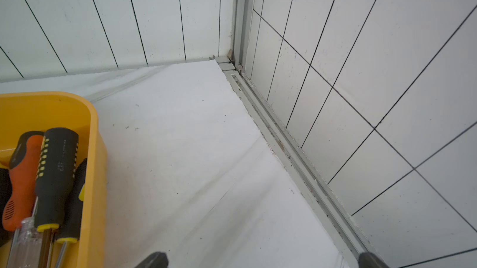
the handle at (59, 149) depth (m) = 0.195
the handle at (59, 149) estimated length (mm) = 93
